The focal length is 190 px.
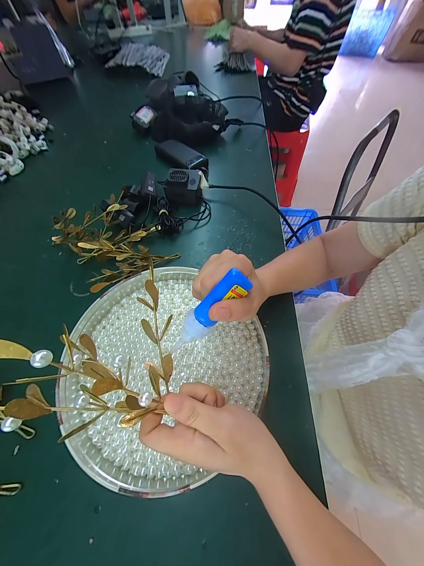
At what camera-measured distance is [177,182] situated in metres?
0.42

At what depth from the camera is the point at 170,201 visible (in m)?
0.45

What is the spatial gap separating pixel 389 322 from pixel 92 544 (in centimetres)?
41.4

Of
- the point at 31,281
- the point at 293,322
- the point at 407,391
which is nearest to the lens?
the point at 407,391

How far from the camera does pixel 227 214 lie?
0.45m

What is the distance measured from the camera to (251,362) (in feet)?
0.91

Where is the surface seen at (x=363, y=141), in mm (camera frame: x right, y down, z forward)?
(497, -463, 629)

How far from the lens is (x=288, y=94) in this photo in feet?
3.33

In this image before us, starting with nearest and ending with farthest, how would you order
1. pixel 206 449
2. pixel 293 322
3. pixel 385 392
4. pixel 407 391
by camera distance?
pixel 206 449, pixel 407 391, pixel 385 392, pixel 293 322

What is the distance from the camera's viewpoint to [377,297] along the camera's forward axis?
0.789 feet

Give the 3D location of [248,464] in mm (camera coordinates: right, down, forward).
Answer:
(29, 145, 154)

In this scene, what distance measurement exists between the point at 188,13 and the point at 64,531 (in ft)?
7.14

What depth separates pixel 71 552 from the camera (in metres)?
0.20

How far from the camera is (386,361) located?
0.20 meters

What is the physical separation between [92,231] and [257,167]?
44.5 centimetres

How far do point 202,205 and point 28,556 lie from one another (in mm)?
575

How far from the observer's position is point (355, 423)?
26.6 centimetres

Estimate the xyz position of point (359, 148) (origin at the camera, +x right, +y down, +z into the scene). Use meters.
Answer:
(0.483, -0.441, 0.629)

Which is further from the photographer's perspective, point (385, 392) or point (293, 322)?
point (293, 322)

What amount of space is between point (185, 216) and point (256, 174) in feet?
0.78

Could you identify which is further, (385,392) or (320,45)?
(320,45)

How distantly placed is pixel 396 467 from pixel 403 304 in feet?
0.57

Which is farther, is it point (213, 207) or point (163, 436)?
point (213, 207)
